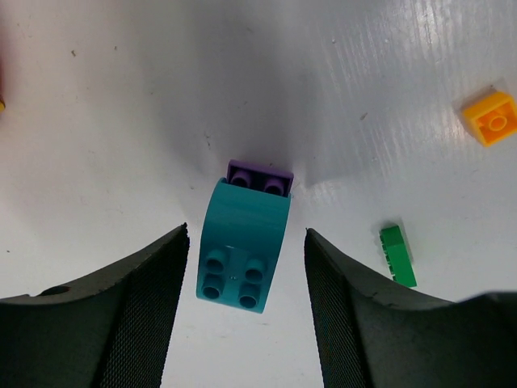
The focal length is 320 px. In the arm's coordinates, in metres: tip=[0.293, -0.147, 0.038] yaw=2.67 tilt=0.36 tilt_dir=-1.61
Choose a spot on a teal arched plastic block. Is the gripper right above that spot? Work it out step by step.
Teal arched plastic block: pixel (241, 242)
Spot straight below the gripper: (244, 233)
Offset right in the picture: about 0.003 m
Offset up in the picture: about 0.010 m, ignoring height (the point only appears below the landing spot because of the viewpoint)
Picture right, in the arm's axes = (cos(yaw), sin(yaw)) = (cos(2.67), sin(2.67)) = (-0.891, 0.454)
Picture up, in the arm's axes = (-sin(yaw), cos(yaw)) = (-0.454, -0.891)
Move = offset right * picture right + offset up * picture up = 0.003 * (-0.891, 0.454) + 0.010 * (-0.454, -0.891) = (-0.007, -0.008) m
New position = tip + move = (0.293, -0.147) + (-0.007, -0.008) = (0.286, -0.155) m
Length of the move = sqrt((-0.007)^2 + (-0.008)^2) = 0.011 m
Lined up (within 0.02 m)? 0.011 < 0.02, so yes
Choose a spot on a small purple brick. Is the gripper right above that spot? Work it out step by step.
Small purple brick: pixel (258, 176)
Spot straight below the gripper: (244, 233)
Offset right in the picture: about 0.003 m
Offset up in the picture: about 0.017 m
Picture right, in the arm's axes = (cos(yaw), sin(yaw)) = (cos(2.67), sin(2.67)) = (-0.891, 0.454)
Picture up, in the arm's axes = (-sin(yaw), cos(yaw)) = (-0.454, -0.891)
Move = offset right * picture right + offset up * picture up = 0.003 * (-0.891, 0.454) + 0.017 * (-0.454, -0.891) = (-0.010, -0.014) m
New position = tip + move = (0.293, -0.147) + (-0.010, -0.014) = (0.283, -0.161) m
Length of the move = sqrt((-0.010)^2 + (-0.014)^2) = 0.017 m
Lined up (within 0.02 m)? 0.017 < 0.02, so yes
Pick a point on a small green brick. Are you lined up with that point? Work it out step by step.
Small green brick: pixel (397, 255)
Spot straight below the gripper: (244, 233)
Offset right in the picture: about 0.079 m
Offset up in the picture: about -0.024 m
Picture right, in the arm's axes = (cos(yaw), sin(yaw)) = (cos(2.67), sin(2.67)) = (-0.891, 0.454)
Picture up, in the arm's axes = (-sin(yaw), cos(yaw)) = (-0.454, -0.891)
Move = offset right * picture right + offset up * picture up = 0.079 * (-0.891, 0.454) + (-0.024) * (-0.454, -0.891) = (-0.059, 0.057) m
New position = tip + move = (0.293, -0.147) + (-0.059, 0.057) = (0.234, -0.090) m
Length of the move = sqrt((-0.059)^2 + 0.057^2) = 0.082 m
Lined up (within 0.02 m)? 0.082 >= 0.02, so no
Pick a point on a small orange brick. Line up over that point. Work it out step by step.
Small orange brick: pixel (489, 117)
Spot straight below the gripper: (244, 233)
Offset right in the picture: about 0.100 m
Offset up in the picture: about 0.053 m
Picture right, in the arm's axes = (cos(yaw), sin(yaw)) = (cos(2.67), sin(2.67)) = (-0.891, 0.454)
Picture up, in the arm's axes = (-sin(yaw), cos(yaw)) = (-0.454, -0.891)
Move = offset right * picture right + offset up * picture up = 0.100 * (-0.891, 0.454) + 0.053 * (-0.454, -0.891) = (-0.113, -0.002) m
New position = tip + move = (0.293, -0.147) + (-0.113, -0.002) = (0.180, -0.149) m
Length of the move = sqrt((-0.113)^2 + (-0.002)^2) = 0.113 m
Lined up before moving (within 0.02 m)? 0.113 >= 0.02, so no
